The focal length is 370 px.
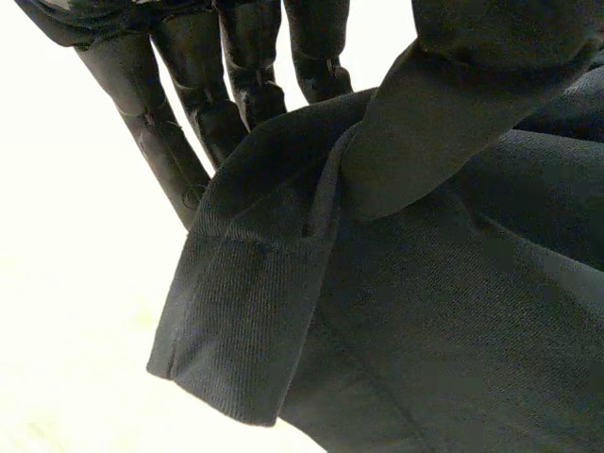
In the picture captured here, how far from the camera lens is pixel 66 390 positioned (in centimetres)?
58.6

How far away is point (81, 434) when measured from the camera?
22.80 inches

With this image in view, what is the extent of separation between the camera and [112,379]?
60.1cm

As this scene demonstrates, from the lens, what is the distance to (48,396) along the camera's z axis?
580 millimetres

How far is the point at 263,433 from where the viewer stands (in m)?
0.64

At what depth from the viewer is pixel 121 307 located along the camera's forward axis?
63.8 centimetres

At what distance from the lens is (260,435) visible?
63.3cm

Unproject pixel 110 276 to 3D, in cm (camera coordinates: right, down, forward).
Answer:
(-34.2, 8.4, 65.6)

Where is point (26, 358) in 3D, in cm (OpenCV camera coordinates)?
(-45.2, 21.1, 60.2)

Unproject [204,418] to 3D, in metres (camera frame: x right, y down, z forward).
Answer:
(-0.166, 0.318, 0.619)

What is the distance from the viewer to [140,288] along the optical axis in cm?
64.8

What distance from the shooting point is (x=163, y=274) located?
0.67 metres

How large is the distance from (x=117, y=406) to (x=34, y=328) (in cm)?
19.1
